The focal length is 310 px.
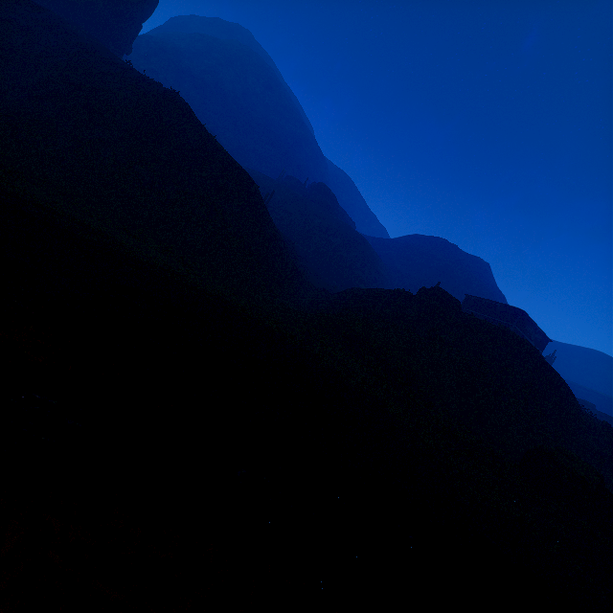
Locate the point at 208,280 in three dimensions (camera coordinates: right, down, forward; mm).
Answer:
(-5615, -1507, 17531)

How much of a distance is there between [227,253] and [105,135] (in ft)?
38.7

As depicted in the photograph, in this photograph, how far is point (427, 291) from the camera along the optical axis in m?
33.7

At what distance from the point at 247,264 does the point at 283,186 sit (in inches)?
1733

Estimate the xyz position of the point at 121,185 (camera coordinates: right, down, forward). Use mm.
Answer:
(-12821, -8382, 21203)

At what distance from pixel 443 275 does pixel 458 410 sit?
64.3 m

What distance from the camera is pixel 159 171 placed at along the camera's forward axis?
23.2 meters

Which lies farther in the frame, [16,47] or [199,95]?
[199,95]

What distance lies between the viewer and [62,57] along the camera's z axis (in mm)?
27109

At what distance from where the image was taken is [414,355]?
71.2 feet

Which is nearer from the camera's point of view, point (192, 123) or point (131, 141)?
point (131, 141)

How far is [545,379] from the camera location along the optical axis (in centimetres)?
2278

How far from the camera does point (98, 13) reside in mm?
40781

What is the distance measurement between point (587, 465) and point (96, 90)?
39760mm

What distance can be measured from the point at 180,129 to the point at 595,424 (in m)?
44.5

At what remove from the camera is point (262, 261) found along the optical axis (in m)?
28.2

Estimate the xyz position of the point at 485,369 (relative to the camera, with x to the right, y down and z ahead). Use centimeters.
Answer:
(1312, 461, 2252)

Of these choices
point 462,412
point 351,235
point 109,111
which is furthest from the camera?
point 351,235

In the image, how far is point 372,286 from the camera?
6169 cm

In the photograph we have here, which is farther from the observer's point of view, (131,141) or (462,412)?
(131,141)

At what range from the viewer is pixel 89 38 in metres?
32.1

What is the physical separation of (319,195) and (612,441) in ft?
194

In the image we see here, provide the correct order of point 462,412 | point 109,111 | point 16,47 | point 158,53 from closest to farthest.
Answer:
point 462,412 → point 109,111 → point 16,47 → point 158,53
